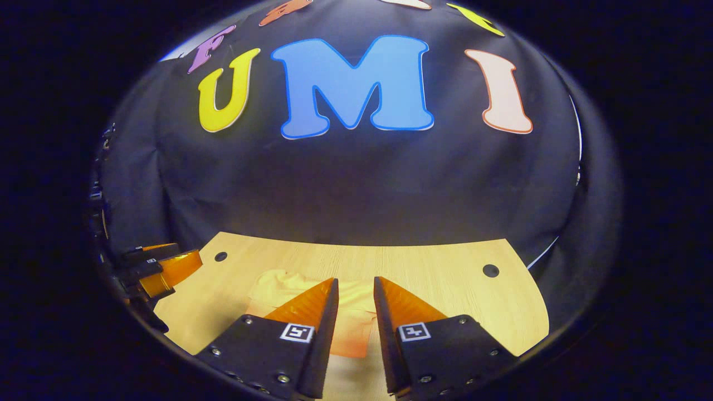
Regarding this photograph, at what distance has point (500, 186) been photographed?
0.375 meters

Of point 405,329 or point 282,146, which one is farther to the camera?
point 282,146

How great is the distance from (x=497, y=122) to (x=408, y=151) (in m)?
0.262

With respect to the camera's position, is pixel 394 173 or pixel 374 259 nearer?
pixel 394 173

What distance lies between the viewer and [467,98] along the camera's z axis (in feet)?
0.924

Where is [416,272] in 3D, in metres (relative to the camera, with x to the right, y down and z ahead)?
(0.151, 0.196, 0.410)

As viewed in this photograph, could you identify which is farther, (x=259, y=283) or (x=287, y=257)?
(x=287, y=257)

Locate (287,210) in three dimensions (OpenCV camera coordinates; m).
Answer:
(-0.204, 0.019, 0.491)

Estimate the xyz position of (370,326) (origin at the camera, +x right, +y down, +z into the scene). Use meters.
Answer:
(0.026, 0.269, 0.272)

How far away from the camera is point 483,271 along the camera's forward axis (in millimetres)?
361

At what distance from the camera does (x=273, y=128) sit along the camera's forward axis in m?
0.364

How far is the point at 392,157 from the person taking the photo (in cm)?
38.5

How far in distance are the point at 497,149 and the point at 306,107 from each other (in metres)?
0.477

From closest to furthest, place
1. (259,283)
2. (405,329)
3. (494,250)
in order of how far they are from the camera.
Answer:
(405,329) → (259,283) → (494,250)

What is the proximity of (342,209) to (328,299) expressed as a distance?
0.371 meters

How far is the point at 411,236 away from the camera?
497 mm

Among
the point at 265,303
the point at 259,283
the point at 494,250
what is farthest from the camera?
the point at 494,250

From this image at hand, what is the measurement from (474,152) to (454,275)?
35.1cm

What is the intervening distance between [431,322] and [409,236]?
1.474 ft

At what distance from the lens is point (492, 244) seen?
45.0 centimetres

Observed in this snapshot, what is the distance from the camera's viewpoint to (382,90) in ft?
0.994

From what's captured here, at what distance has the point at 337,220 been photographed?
0.492 meters

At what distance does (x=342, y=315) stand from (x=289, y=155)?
0.419 metres
